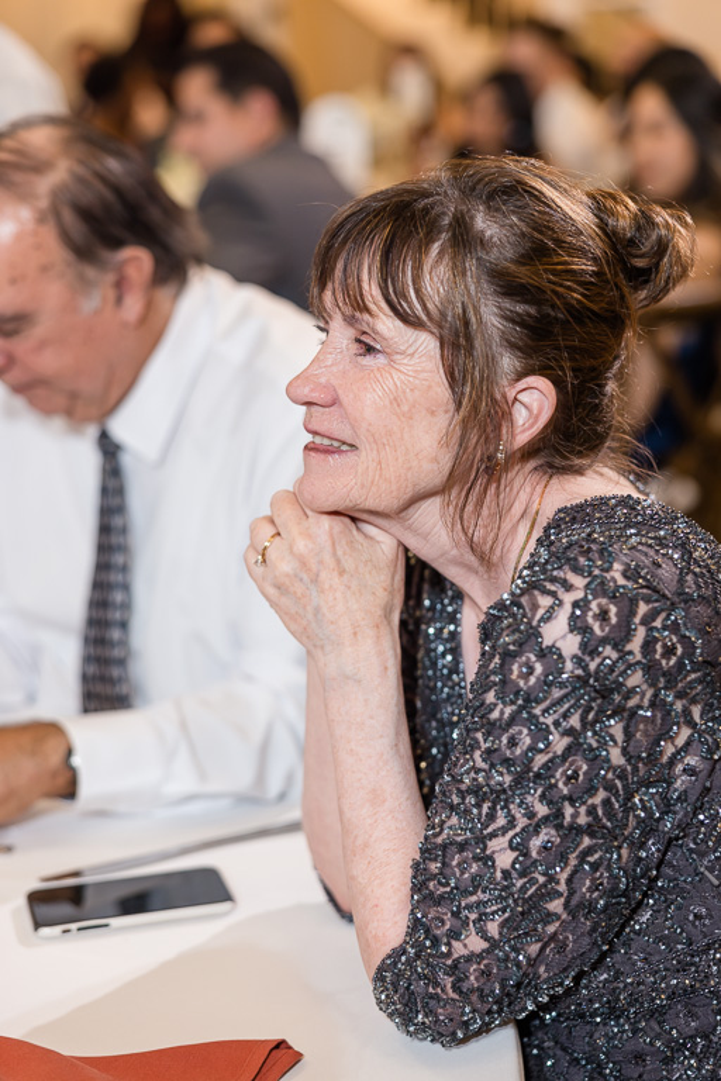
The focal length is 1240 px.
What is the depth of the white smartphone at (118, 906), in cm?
131.9
